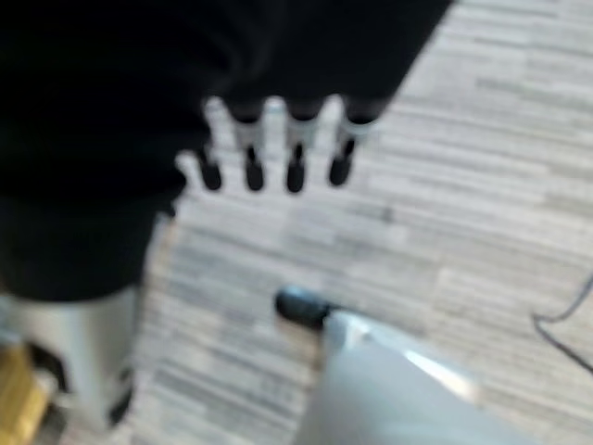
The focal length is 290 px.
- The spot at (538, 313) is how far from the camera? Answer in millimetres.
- 530 mm.
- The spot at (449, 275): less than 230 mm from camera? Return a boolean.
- false
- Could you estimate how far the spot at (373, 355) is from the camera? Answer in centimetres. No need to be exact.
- I'd say 25 cm.
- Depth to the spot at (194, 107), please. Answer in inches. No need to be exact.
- Roughly 3 in from the viewpoint.
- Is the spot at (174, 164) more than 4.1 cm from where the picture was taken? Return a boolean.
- true
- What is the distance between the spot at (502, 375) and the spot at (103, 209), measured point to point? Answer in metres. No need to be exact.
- 0.66 m or so.
